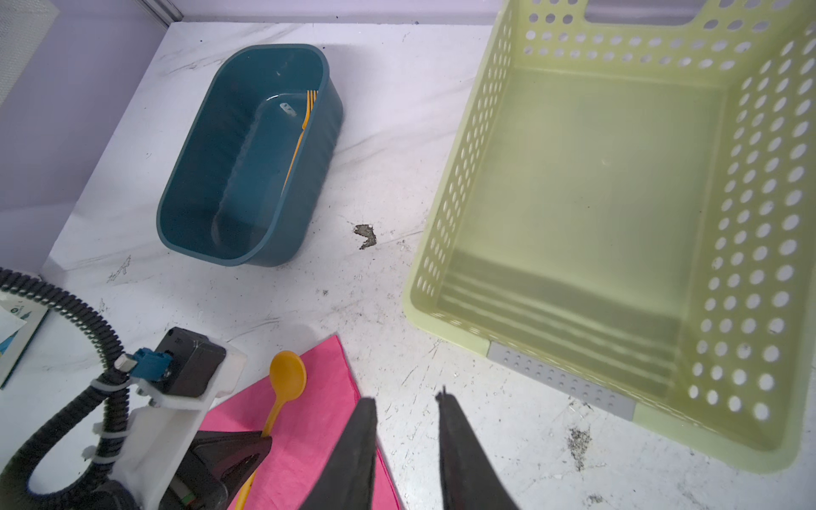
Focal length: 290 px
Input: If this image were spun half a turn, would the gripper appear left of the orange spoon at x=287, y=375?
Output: Yes.
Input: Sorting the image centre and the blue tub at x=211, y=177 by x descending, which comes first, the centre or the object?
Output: The centre.
